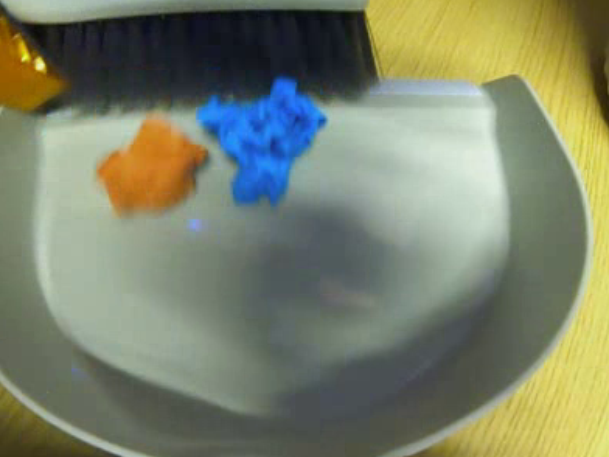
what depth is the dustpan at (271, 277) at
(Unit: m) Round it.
0.16 m or so.
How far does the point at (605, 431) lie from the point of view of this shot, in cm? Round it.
Approximately 13 cm.
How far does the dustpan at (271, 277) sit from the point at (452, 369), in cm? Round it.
I get 7 cm.
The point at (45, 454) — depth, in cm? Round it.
Approximately 13 cm.
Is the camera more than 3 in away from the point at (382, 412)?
yes
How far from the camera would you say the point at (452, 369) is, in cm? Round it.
I'd estimate 14 cm.
